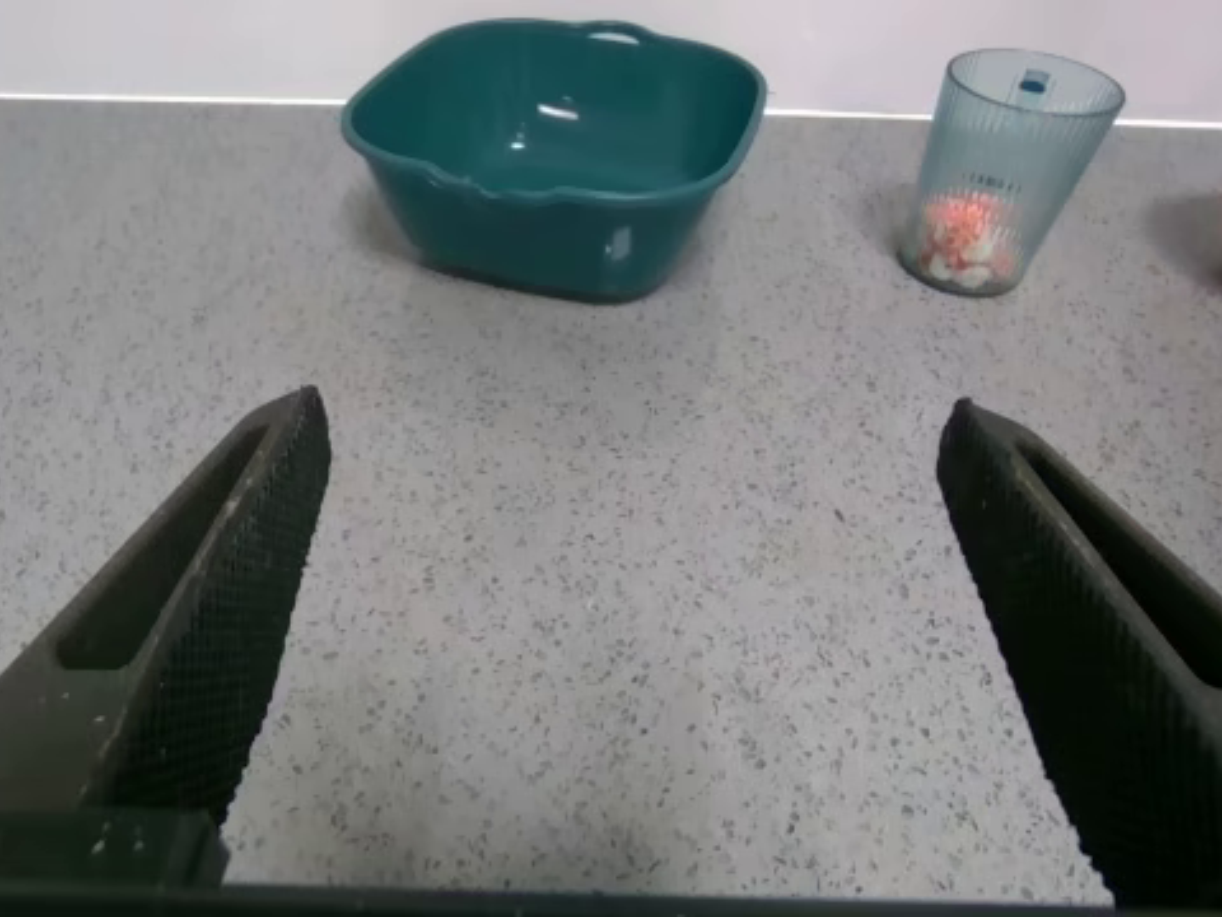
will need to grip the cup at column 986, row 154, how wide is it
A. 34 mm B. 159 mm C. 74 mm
C. 74 mm
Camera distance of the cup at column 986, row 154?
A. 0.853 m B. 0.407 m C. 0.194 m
B. 0.407 m
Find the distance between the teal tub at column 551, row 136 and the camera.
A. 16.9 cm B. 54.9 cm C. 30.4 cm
B. 54.9 cm
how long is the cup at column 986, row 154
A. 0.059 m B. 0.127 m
B. 0.127 m
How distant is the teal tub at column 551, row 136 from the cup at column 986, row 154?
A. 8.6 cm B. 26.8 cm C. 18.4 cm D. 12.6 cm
B. 26.8 cm
